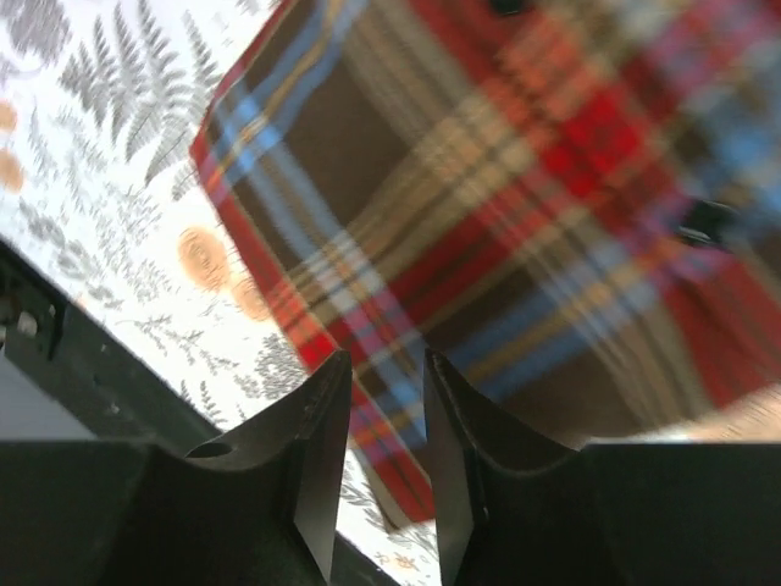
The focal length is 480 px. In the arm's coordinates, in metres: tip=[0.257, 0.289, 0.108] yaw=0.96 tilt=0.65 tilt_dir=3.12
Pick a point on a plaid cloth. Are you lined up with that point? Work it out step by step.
Plaid cloth: pixel (448, 176)
Spot straight below the gripper: (411, 334)
Offset right in the picture: about 0.012 m
Offset up in the picture: about 0.054 m
Picture right, in the arm's axes = (cos(yaw), sin(yaw)) = (cos(0.96), sin(0.96)) = (0.574, 0.819)
Picture up, in the arm's axes = (-sin(yaw), cos(yaw)) = (-0.819, 0.574)
Move = offset right * picture right + offset up * picture up = 0.012 * (0.574, 0.819) + 0.054 * (-0.819, 0.574) = (-0.037, 0.041) m
Target = tip + move = (0.257, 0.289) + (-0.037, 0.041) = (0.220, 0.330) m
Distance to move = sqrt((-0.037)^2 + 0.041^2) = 0.055 m
Lined up (within 0.02 m)? 0.055 >= 0.02, so no
